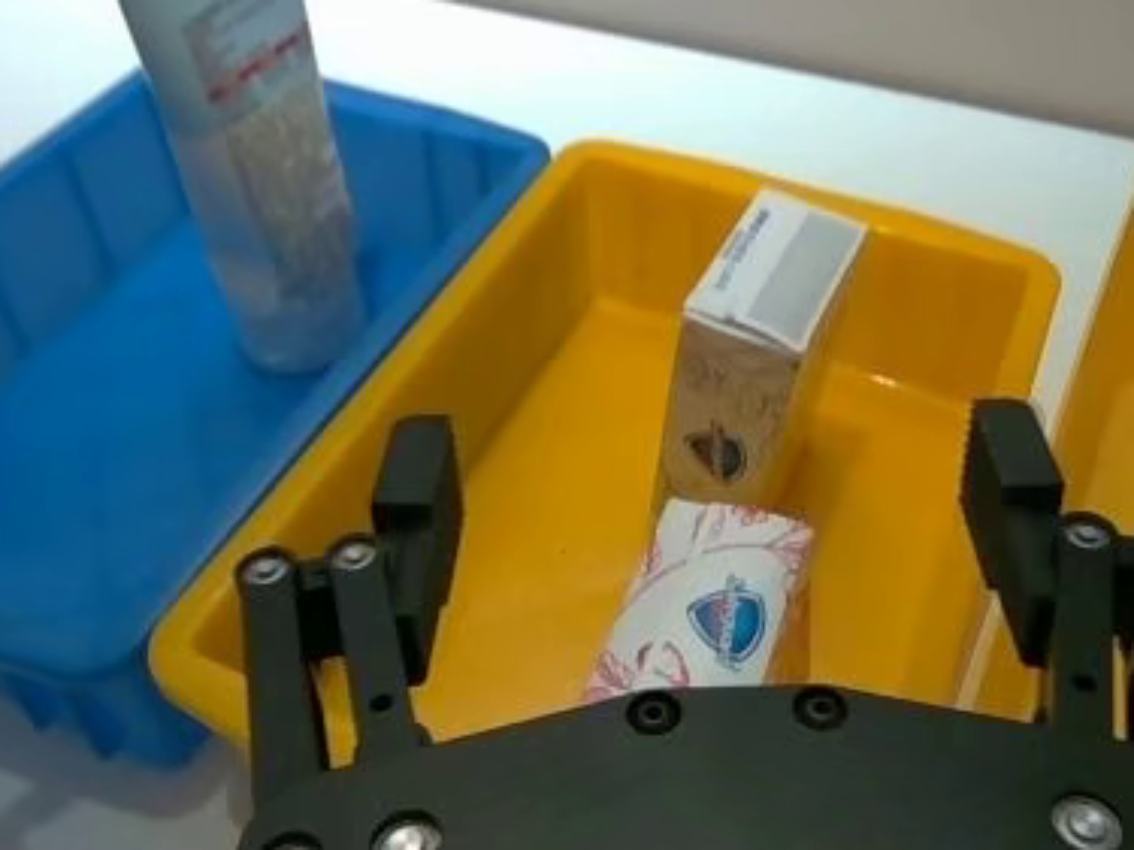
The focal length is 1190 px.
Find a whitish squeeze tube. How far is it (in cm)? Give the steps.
Pixel: (252, 119)
Edge pixels: (167, 140), (323, 107)
Span in pixels = sqrt((323 - 167)^2 + (140 - 107)^2) = 159 px
True span ≈ 4.7 cm
Distance = focal length * true span / span in pixels = 1190 * 4.7 / 159 = 35.2 cm
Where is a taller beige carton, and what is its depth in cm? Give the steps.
Pixel: (736, 343)
Edge pixels: (682, 322), (799, 371)
Span in pixels = sqrt((799 - 682)^2 + (371 - 322)^2) = 127 px
True span ≈ 3.4 cm
Distance = focal length * true span / span in pixels = 1190 * 3.4 / 127 = 31.9 cm
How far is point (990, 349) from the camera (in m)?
0.418
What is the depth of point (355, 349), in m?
0.361
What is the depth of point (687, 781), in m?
0.110
